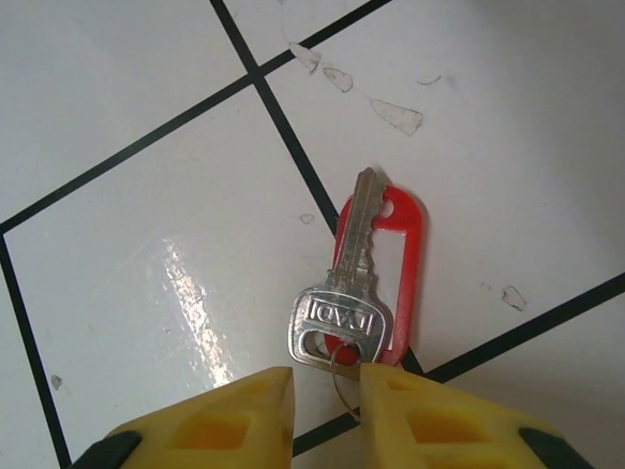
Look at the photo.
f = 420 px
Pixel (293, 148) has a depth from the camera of 5 in.
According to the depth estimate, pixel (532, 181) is 4 in from the camera.
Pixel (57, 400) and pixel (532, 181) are 6 in apart.
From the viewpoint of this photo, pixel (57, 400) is 5 in away.
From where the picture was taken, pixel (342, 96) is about 5 in away.
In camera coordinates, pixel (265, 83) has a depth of 5 in.
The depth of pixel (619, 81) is 4 in.
